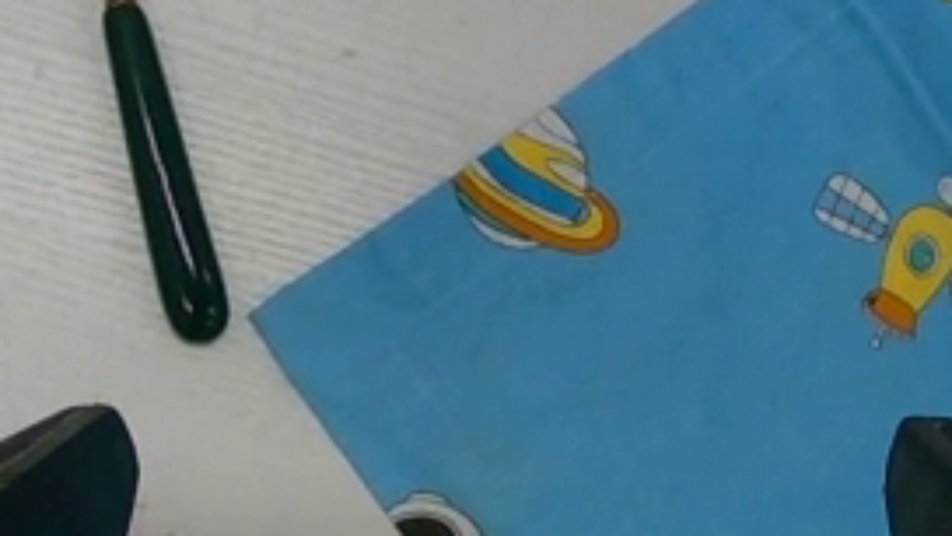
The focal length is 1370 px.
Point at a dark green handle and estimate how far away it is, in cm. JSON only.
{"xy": [180, 246], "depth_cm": 32.8}
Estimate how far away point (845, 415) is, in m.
0.379
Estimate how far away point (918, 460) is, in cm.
13.9
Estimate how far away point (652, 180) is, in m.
0.368
